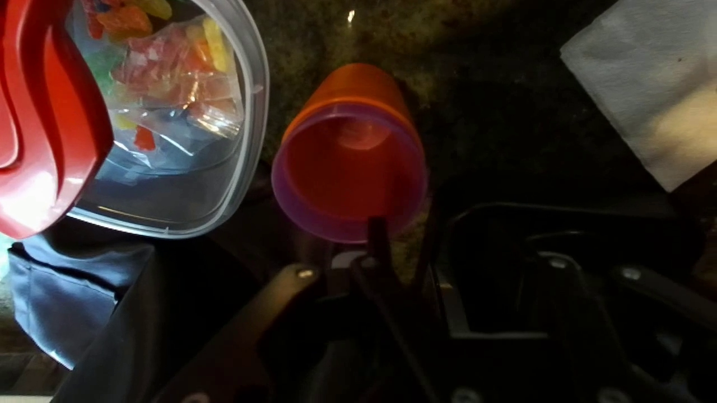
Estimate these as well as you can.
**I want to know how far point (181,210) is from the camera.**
That's 0.259m.

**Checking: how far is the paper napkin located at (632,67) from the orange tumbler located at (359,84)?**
Looks like 0.180m.

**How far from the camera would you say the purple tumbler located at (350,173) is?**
0.263m, roughly.

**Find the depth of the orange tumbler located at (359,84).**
Close to 0.218m.

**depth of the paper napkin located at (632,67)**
The depth is 0.261m.

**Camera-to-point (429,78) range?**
It's roughly 0.273m from the lens.

